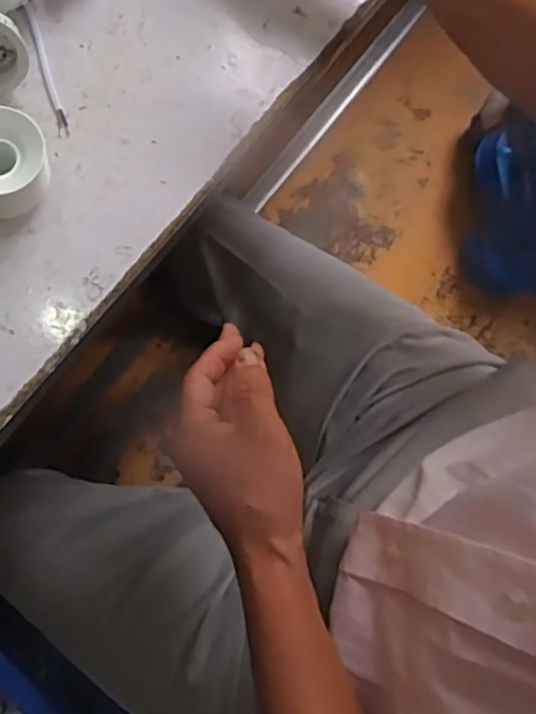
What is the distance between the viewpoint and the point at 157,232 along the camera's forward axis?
1.277ft

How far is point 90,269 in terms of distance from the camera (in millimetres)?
380

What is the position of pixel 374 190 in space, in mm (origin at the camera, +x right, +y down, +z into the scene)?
(200, -337, 1222)

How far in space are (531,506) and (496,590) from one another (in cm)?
3.9

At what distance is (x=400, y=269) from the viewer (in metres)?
1.23

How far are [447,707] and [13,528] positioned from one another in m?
0.37

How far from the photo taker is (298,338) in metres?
0.58

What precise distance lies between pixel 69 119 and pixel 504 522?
0.33 m

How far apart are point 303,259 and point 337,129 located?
688mm

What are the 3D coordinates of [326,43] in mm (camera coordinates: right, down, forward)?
(45, -229, 422)

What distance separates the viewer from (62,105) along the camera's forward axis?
0.38 m

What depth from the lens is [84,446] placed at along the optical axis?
106.1cm

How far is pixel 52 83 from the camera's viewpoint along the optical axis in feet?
1.25

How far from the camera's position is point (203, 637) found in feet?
1.73

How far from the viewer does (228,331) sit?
427 mm

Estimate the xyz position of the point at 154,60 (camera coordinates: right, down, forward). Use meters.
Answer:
(-0.078, -0.213, 0.396)

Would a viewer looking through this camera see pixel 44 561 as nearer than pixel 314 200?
Yes

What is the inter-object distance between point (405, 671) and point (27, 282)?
27.9 cm

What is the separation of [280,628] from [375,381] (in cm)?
22.8
